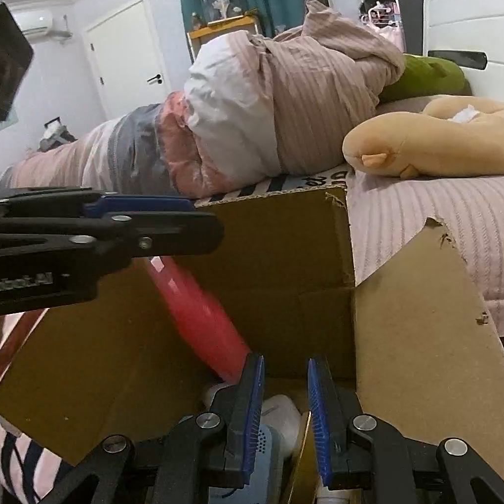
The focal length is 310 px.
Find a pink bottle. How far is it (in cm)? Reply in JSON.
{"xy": [198, 315], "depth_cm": 17.5}
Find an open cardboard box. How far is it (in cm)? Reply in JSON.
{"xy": [424, 325], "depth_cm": 11.8}
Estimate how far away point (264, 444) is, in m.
0.180
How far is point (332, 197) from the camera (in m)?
0.151
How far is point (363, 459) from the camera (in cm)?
6.7
